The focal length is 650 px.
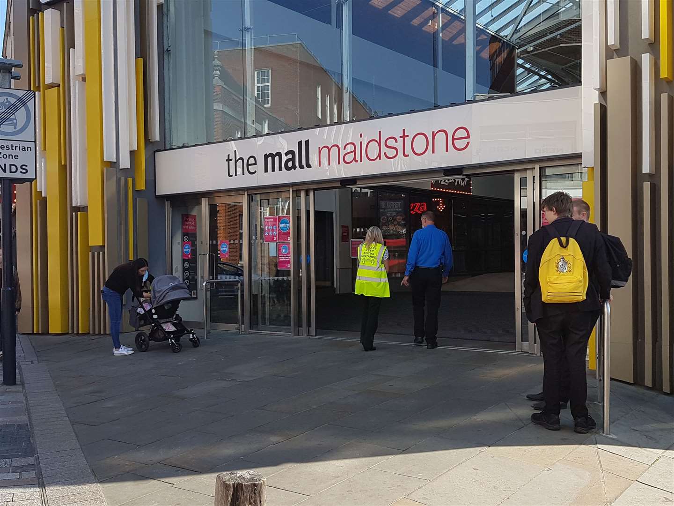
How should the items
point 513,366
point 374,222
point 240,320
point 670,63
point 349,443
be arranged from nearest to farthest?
point 349,443 < point 670,63 < point 513,366 < point 240,320 < point 374,222

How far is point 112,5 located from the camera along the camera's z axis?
38.5 ft

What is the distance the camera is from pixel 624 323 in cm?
636

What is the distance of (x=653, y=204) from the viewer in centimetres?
626

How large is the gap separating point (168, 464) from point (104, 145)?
8479 millimetres

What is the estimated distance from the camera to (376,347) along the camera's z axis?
913 cm

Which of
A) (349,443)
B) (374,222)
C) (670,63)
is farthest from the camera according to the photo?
(374,222)

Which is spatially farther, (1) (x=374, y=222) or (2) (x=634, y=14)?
(1) (x=374, y=222)

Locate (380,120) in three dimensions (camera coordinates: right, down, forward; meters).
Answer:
(0.63, -1.92, 9.36)

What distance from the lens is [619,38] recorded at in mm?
6418

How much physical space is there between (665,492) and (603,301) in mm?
1545

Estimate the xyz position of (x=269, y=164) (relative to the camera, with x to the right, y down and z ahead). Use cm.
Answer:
(-111, -146, 1067)

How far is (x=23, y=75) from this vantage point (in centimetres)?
1423

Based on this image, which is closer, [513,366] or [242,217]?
[513,366]

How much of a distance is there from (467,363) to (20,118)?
6117 millimetres

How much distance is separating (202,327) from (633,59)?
870 cm

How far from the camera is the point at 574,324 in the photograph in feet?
16.0

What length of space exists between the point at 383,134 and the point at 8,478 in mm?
6556

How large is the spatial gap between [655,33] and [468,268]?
16.7 metres

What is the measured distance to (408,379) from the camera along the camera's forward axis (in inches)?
274

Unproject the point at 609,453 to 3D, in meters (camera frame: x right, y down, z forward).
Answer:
(1.88, 1.38, 4.46)

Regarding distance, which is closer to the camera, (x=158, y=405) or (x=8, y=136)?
(x=158, y=405)

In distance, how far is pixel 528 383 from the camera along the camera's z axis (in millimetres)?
6562
